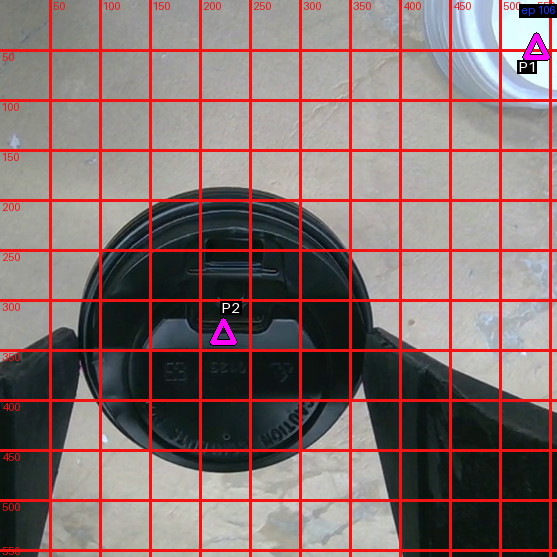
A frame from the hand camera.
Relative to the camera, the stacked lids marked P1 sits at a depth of 19.3 centimetres.
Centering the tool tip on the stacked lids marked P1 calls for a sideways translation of 12.2 centimetres to the right.
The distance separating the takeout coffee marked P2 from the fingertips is 0.8 centimetres.
